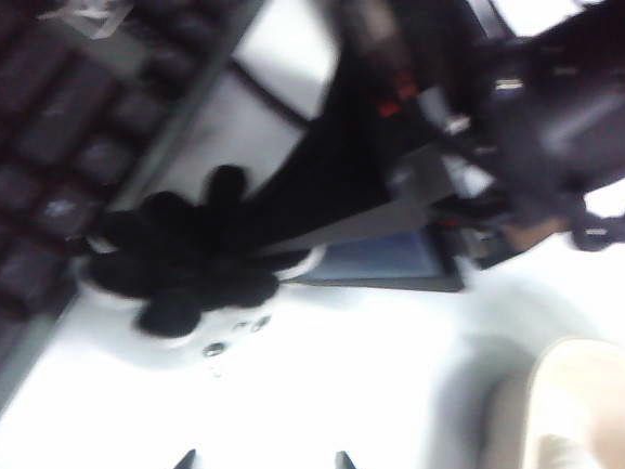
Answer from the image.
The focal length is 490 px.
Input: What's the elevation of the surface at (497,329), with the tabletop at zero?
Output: approx. 0.0 centimeters
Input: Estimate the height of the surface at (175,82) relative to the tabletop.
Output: approx. 3.8 centimeters
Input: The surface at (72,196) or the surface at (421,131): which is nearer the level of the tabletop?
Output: the surface at (72,196)
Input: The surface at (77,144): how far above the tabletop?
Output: approx. 4.0 centimeters
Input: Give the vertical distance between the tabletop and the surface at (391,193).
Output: approx. 11.2 centimeters
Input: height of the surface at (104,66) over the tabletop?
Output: approx. 4.0 centimeters
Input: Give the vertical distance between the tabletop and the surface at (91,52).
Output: approx. 3.7 centimeters
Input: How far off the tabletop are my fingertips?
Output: approx. 12.4 centimeters
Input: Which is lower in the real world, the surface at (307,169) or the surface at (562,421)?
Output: the surface at (562,421)
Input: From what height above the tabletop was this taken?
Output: approx. 22.1 centimeters
